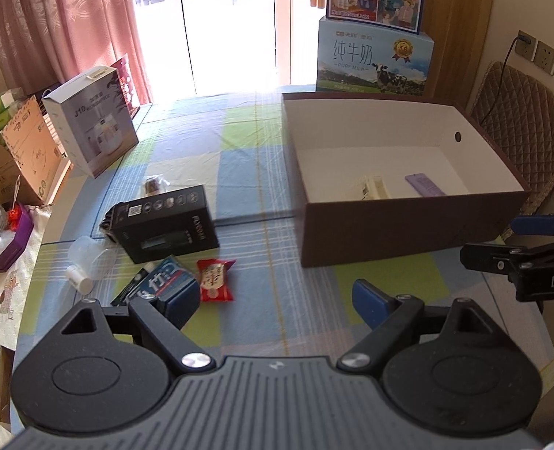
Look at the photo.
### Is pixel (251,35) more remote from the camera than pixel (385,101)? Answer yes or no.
Yes.

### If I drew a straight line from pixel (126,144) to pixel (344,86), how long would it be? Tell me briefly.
roughly 518 millimeters

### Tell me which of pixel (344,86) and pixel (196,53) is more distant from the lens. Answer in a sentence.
That would be pixel (196,53).

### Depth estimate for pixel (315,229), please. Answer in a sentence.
The depth is 273 millimeters.

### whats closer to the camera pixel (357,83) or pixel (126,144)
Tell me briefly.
Pixel (126,144).

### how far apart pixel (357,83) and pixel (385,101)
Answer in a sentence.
The distance is about 215 millimeters.

